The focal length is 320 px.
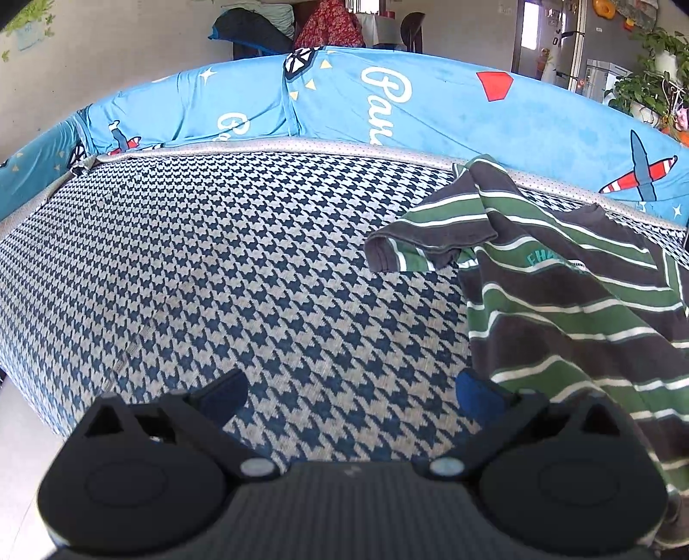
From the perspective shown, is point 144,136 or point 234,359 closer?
point 234,359

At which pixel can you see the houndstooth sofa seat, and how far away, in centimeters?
(215,267), 32.3 centimeters

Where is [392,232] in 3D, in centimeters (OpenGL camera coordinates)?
(3.9, 6.2, -30.3)

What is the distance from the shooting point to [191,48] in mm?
1388

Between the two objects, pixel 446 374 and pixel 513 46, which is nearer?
pixel 446 374

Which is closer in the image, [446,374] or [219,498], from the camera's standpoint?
[219,498]

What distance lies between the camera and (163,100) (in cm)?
51.8

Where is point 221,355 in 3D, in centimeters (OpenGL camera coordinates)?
(-10.7, -4.7, -24.4)

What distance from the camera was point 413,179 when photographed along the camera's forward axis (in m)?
0.416

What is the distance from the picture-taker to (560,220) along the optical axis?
343 millimetres

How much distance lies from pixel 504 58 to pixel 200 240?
4323mm

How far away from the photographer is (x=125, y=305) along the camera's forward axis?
28.3 cm

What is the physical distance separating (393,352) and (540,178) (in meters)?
0.388

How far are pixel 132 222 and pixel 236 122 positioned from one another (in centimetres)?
27.6

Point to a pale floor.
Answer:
(17, 452)

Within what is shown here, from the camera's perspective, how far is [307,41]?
1467mm

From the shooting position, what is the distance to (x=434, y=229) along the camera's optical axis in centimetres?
31.7

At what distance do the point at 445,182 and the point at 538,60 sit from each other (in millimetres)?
4290

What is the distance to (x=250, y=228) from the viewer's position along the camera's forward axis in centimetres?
36.3
